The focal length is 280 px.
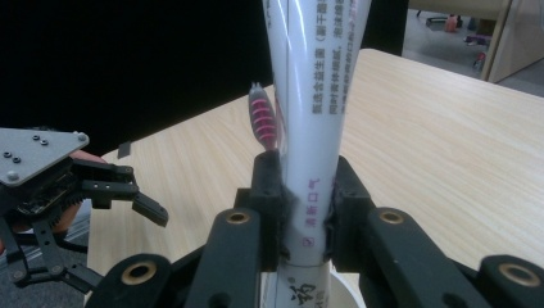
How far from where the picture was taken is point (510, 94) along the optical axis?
0.389 m

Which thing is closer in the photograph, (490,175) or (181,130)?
(490,175)

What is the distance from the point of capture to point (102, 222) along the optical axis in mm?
351

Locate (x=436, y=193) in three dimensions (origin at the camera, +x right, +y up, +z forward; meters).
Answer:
(0.172, -0.041, 0.288)

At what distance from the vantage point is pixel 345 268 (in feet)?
0.257

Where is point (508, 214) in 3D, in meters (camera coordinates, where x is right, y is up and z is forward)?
(0.218, -0.056, 0.255)

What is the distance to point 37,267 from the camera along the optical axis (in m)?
0.213

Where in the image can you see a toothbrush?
[261,121]

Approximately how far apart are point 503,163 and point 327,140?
330 millimetres

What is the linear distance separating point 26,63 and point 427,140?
698 mm

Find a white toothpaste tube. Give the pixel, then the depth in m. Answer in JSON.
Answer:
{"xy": [313, 128], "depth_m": 0.069}

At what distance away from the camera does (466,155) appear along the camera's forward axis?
0.318m

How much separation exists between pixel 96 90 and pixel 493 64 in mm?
1906

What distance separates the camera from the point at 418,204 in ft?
0.923

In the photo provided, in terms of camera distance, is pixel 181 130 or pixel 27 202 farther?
pixel 181 130

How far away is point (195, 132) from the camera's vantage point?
1.538 feet

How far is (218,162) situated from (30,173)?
0.220 meters

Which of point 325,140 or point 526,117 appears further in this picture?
point 526,117

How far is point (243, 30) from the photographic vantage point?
0.665 m
